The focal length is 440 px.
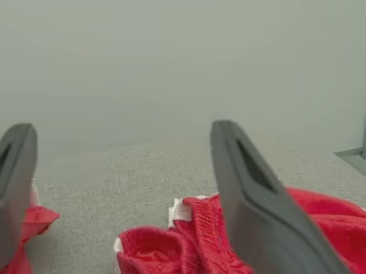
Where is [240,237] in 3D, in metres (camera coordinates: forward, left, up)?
(0.091, -0.011, -0.020)

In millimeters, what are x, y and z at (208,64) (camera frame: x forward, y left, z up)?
(837, -45, 138)

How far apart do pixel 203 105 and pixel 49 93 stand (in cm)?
30.2

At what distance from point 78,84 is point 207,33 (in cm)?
25.5

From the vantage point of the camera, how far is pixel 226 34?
0.82 meters

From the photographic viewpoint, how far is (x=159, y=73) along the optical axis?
81.2 cm

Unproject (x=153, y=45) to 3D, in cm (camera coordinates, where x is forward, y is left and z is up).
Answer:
(78.4, 5.5, 16.5)

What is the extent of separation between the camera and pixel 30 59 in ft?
2.36

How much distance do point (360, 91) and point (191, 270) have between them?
81.5cm

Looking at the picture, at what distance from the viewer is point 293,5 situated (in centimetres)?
84.4

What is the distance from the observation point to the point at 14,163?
90 mm

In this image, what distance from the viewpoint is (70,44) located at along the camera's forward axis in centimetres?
73.1

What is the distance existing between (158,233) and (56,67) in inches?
20.39

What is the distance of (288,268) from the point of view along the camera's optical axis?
7.7cm

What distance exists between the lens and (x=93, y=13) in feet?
2.37

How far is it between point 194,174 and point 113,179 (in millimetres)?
80

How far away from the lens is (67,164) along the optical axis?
0.47 meters

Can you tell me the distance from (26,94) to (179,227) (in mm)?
526
